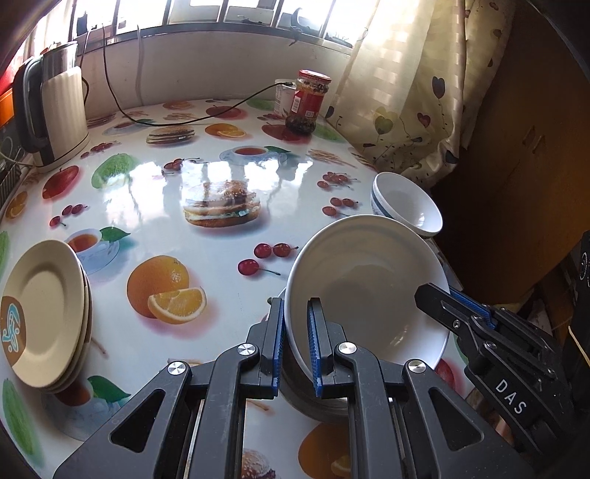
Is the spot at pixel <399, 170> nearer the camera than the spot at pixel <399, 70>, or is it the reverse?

It looks like the spot at pixel <399, 70> is nearer.

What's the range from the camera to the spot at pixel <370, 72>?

It's roughly 424 millimeters from the lens.

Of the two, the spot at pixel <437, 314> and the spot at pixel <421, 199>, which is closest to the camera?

The spot at pixel <437, 314> is closest.

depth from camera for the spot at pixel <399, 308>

It's roughly 146 millimeters from the lens.

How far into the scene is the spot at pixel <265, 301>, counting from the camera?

Close to 201 millimeters.

